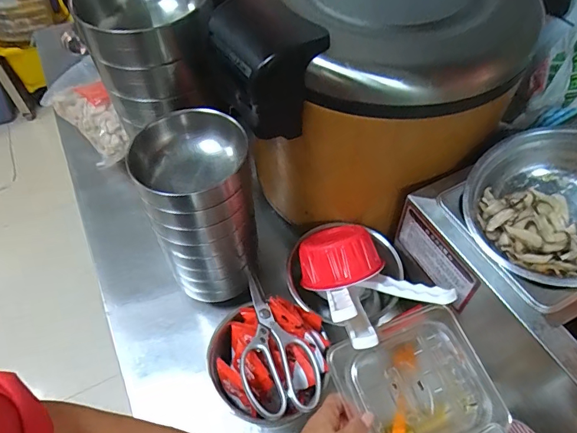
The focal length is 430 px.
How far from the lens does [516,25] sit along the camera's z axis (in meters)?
0.477

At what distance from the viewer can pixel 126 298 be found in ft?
2.283

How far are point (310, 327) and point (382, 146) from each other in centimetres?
24.3

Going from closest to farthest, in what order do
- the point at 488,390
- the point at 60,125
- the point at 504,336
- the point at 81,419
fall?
the point at 81,419
the point at 488,390
the point at 504,336
the point at 60,125

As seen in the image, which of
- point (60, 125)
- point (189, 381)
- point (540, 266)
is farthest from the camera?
point (60, 125)

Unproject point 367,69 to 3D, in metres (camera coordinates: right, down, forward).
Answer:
(0.085, -0.157, 0.457)

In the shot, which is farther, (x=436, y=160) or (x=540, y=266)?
(x=436, y=160)

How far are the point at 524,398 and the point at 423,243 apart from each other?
23.2 cm

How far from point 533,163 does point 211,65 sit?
40.8 centimetres

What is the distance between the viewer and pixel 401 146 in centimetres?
51.7

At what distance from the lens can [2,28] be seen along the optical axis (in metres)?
1.911

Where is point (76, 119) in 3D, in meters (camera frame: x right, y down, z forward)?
(-0.431, -0.198, 0.868)

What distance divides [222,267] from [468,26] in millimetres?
423

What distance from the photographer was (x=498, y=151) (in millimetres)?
495

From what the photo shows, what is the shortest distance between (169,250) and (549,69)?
0.624 m

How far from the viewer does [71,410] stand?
35.9 centimetres

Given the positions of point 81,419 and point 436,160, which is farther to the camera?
point 436,160

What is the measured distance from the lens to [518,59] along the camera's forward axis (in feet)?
1.552

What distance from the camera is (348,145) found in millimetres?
510

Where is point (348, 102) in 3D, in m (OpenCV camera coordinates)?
(0.067, -0.129, 0.480)

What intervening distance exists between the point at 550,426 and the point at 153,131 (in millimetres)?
605

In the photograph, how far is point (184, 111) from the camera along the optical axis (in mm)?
537

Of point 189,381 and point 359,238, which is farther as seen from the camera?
point 189,381
